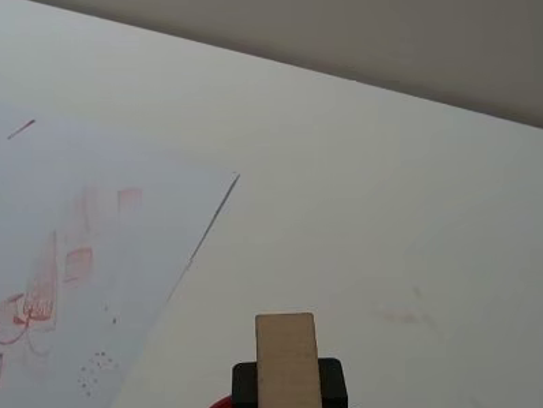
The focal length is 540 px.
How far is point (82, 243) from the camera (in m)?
0.265
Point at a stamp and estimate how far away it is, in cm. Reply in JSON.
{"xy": [288, 382], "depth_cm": 14.7}
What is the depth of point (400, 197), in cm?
30.5
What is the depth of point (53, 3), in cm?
41.2
